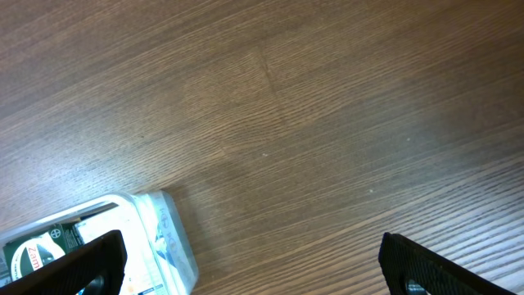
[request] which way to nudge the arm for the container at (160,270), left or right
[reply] Left
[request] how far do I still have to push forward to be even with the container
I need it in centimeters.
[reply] Approx. 10.7 centimeters
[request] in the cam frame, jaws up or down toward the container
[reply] Down
